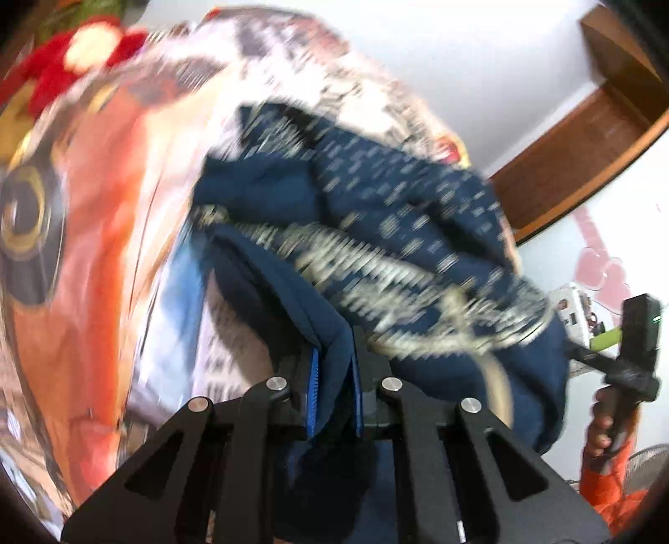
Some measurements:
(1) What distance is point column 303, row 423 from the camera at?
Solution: Around 63 mm.
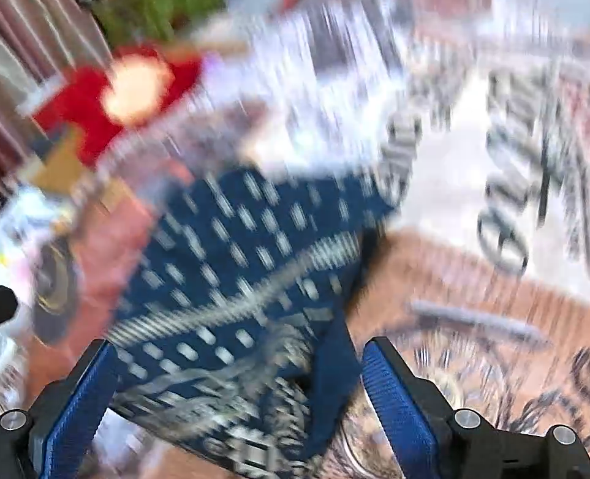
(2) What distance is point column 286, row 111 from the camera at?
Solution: Around 420 mm.
